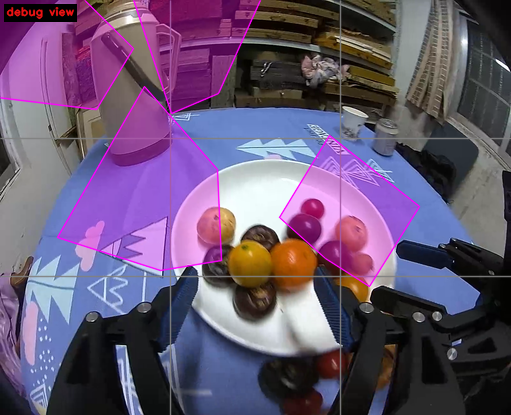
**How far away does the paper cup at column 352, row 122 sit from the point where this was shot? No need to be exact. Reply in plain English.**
In camera coordinates, the paper cup at column 352, row 122 has a depth of 428 millimeters.

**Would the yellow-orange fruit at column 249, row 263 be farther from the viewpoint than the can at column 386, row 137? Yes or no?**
No.

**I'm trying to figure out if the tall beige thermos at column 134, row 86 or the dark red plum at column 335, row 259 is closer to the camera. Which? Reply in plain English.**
Measured from the camera, the closer of the tall beige thermos at column 134, row 86 and the dark red plum at column 335, row 259 is the dark red plum.

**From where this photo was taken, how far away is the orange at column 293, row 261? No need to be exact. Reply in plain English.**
From where the picture was taken, the orange at column 293, row 261 is about 163 millimeters away.

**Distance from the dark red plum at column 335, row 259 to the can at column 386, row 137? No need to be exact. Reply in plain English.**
The real-world distance between the can at column 386, row 137 and the dark red plum at column 335, row 259 is approximately 415 millimeters.

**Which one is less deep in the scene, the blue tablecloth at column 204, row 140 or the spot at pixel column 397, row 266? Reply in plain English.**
Comparing the blue tablecloth at column 204, row 140 with the spot at pixel column 397, row 266, the nearer to the camera is the spot at pixel column 397, row 266.

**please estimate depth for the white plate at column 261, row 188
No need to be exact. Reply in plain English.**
Measured from the camera, the white plate at column 261, row 188 is 280 millimeters away.

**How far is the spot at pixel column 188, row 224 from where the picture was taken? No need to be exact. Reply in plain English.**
The spot at pixel column 188, row 224 has a depth from the camera of 212 millimeters.

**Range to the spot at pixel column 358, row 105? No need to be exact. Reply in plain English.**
The range from the camera to the spot at pixel column 358, row 105 is 1196 millimeters.

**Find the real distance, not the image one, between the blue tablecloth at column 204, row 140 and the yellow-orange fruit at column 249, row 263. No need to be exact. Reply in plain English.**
As the crow flies, the blue tablecloth at column 204, row 140 to the yellow-orange fruit at column 249, row 263 is 347 millimeters.

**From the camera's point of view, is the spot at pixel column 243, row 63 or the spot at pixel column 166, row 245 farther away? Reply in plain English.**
Out of the spot at pixel column 166, row 245 and the spot at pixel column 243, row 63, the one further from the camera is the spot at pixel column 243, row 63.

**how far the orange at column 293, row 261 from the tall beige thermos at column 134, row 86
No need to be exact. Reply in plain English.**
The straight-line distance between the orange at column 293, row 261 and the tall beige thermos at column 134, row 86 is 377 millimeters.

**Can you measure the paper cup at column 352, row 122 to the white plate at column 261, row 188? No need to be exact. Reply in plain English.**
Measured in 3D, the distance from the paper cup at column 352, row 122 to the white plate at column 261, row 188 is 353 millimeters.

